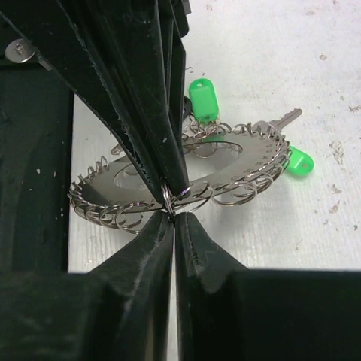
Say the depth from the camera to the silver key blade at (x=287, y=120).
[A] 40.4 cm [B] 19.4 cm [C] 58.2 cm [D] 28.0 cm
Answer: D
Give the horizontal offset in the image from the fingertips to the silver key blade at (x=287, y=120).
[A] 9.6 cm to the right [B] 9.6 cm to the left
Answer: A
